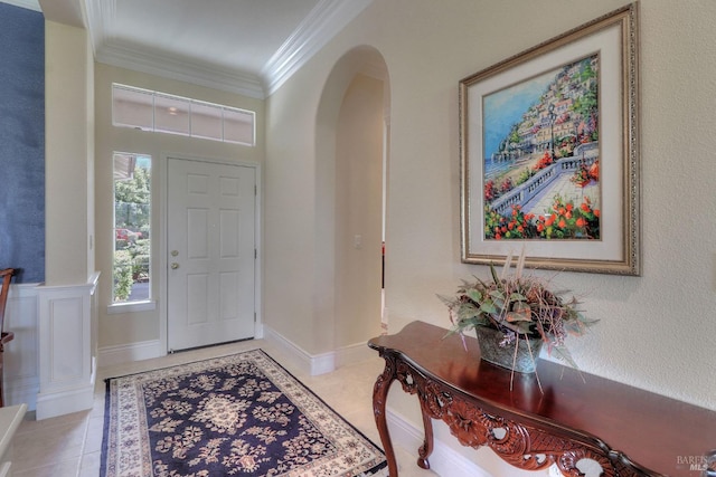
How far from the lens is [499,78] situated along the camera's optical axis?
4.90 feet

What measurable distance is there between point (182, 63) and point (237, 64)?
0.53 metres

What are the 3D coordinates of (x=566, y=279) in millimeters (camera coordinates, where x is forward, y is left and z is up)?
(1301, -796, -158)

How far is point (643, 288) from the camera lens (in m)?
1.10

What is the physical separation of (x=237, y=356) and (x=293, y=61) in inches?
115

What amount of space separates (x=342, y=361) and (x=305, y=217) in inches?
54.5

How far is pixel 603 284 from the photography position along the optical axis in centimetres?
120

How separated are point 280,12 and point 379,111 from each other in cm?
118

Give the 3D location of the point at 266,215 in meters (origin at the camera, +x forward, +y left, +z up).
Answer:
(3.94, 1.05, 0.27)

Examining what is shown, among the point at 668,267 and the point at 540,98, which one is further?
the point at 540,98

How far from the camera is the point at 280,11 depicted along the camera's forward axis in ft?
8.70

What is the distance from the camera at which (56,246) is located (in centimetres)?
237

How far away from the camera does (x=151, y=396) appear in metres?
2.56

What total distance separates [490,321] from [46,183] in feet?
9.61

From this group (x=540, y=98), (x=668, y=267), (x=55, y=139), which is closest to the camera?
(x=668, y=267)

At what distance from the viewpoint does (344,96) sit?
2.98 metres

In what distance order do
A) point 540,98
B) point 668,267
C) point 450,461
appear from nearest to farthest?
1. point 668,267
2. point 540,98
3. point 450,461

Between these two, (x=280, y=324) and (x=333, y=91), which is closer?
(x=333, y=91)

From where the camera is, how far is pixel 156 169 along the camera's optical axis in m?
3.41

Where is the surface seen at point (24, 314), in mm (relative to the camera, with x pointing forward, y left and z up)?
(2451, 2402, -547)

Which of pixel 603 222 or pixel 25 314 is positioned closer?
pixel 603 222

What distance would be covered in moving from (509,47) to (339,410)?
236 centimetres

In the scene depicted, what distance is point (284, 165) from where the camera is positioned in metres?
3.51
